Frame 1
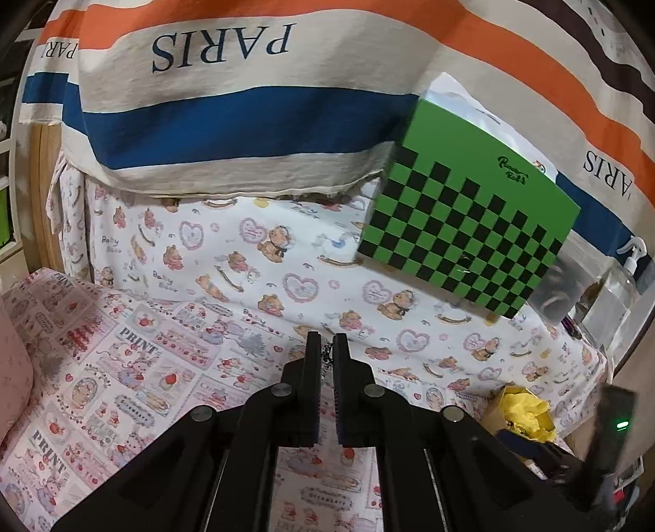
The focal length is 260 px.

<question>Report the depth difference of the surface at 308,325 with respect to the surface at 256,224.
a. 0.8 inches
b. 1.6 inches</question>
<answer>b</answer>
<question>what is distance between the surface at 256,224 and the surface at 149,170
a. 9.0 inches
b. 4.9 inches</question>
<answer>b</answer>
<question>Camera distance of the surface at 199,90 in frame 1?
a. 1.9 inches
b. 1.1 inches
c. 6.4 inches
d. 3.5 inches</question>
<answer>c</answer>
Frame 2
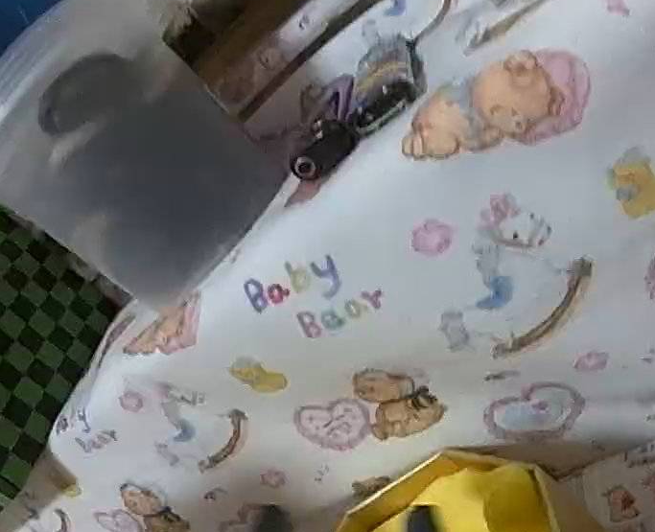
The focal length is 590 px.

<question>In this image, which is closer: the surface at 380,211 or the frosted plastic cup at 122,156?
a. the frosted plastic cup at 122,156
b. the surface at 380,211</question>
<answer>b</answer>
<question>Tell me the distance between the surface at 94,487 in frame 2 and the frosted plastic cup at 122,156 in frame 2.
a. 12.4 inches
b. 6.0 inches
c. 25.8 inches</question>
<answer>b</answer>
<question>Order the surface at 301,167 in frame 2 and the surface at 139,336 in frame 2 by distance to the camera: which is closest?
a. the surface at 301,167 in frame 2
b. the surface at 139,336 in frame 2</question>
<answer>a</answer>
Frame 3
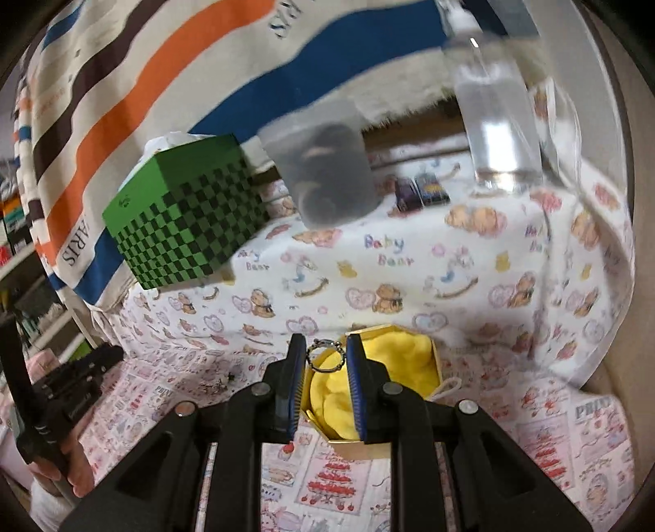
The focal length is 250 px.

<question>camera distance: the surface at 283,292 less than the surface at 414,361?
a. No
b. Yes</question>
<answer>a</answer>
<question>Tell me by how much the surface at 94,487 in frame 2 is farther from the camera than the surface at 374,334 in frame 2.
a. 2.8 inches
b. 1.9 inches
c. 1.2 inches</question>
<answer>a</answer>
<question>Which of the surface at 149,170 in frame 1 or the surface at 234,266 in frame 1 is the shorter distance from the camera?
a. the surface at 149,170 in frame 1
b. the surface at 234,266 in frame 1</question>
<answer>a</answer>
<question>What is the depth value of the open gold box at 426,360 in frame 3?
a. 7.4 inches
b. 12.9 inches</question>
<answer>a</answer>
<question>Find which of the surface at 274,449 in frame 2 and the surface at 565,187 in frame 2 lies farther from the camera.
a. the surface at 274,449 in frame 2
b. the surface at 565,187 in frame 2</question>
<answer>a</answer>
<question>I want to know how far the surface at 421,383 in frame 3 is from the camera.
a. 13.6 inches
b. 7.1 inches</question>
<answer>b</answer>
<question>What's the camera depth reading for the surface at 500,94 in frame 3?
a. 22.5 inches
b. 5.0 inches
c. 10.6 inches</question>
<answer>b</answer>
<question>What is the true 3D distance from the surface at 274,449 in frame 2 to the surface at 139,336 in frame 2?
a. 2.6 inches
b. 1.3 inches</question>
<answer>a</answer>
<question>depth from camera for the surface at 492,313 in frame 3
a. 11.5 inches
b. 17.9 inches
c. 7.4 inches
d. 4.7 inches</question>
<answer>c</answer>
